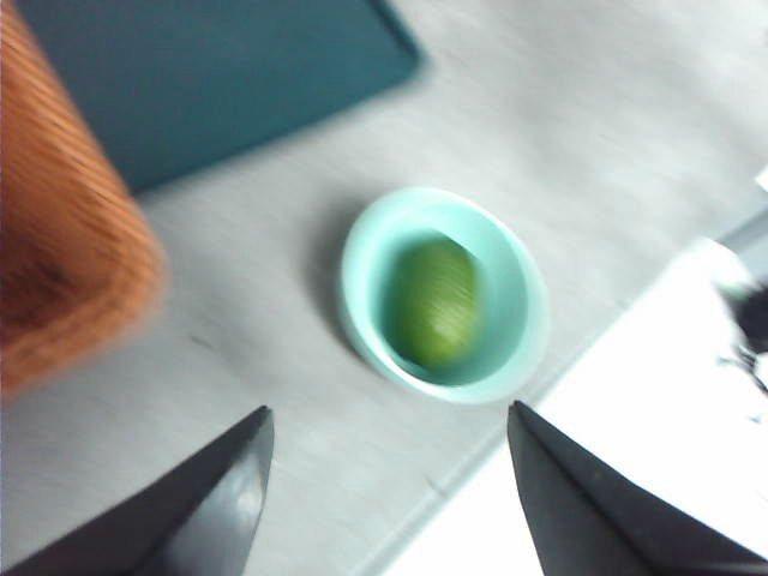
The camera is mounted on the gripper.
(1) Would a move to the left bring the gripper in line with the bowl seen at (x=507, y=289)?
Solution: no
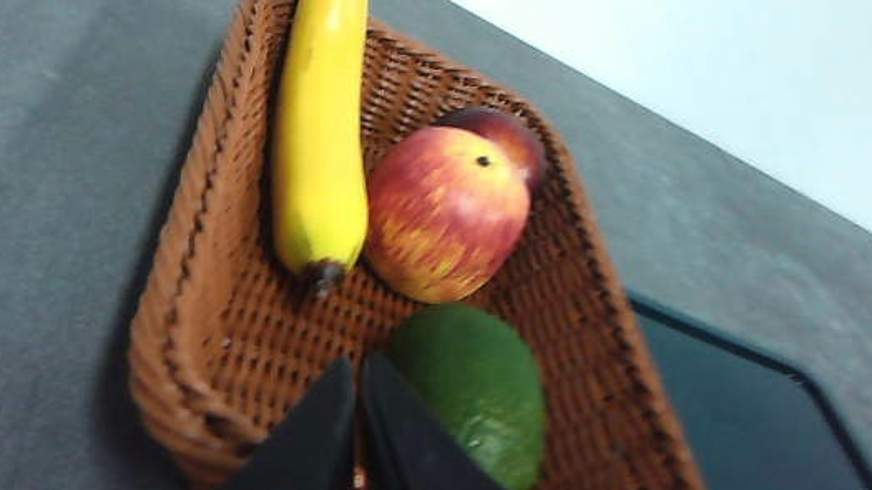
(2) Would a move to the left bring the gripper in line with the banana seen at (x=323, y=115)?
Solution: yes
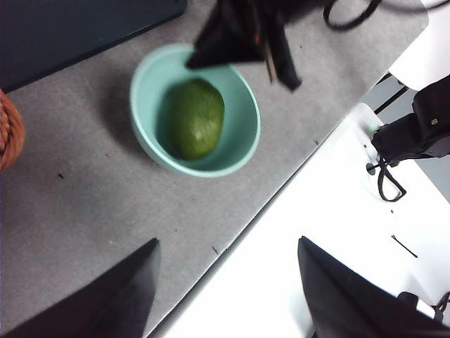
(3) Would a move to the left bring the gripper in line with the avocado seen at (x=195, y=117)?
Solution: yes
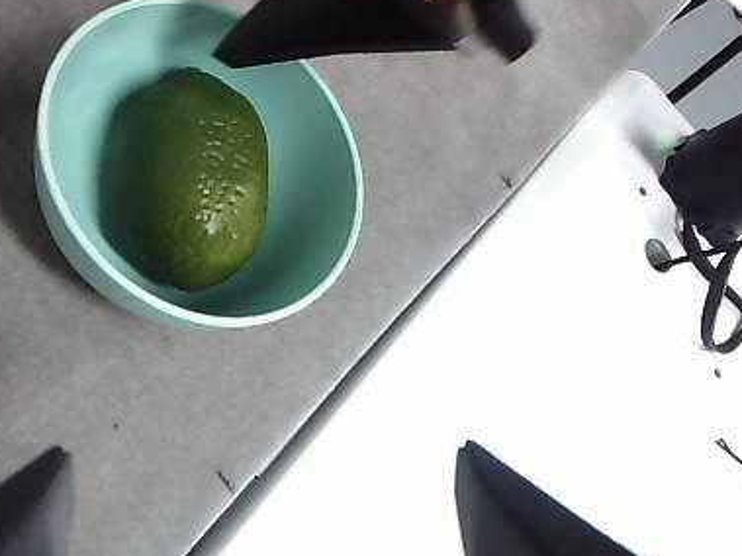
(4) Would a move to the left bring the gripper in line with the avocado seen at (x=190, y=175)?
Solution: yes
